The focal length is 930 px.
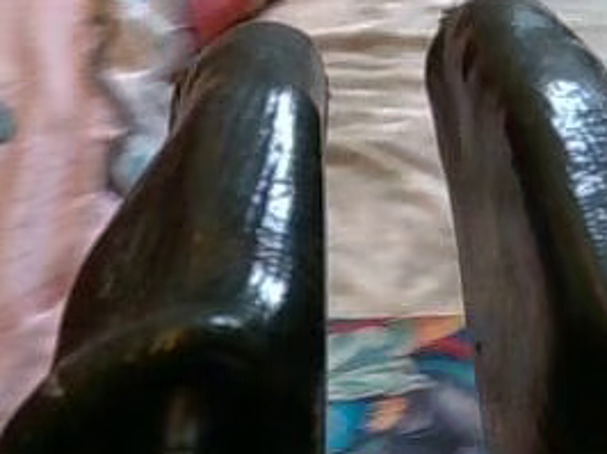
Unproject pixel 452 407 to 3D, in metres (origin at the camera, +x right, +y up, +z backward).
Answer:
(0.062, -0.075, -0.380)

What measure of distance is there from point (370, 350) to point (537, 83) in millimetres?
340

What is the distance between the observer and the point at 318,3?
65.2cm

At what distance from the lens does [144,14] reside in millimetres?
530

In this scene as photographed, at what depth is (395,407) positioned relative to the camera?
1.262 ft

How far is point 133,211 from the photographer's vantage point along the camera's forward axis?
0.271 feet

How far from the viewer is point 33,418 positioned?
7.4 centimetres

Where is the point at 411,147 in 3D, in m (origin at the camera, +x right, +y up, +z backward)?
(0.062, 0.047, -0.529)

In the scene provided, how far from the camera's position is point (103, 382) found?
73mm

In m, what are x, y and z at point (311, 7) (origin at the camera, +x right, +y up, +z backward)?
(0.004, 0.157, -0.648)

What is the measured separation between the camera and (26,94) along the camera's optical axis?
0.497 m

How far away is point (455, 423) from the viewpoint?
0.375 meters

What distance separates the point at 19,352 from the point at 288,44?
33.5 centimetres

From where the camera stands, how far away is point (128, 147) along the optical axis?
1.591 feet

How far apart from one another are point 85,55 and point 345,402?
25.6 centimetres
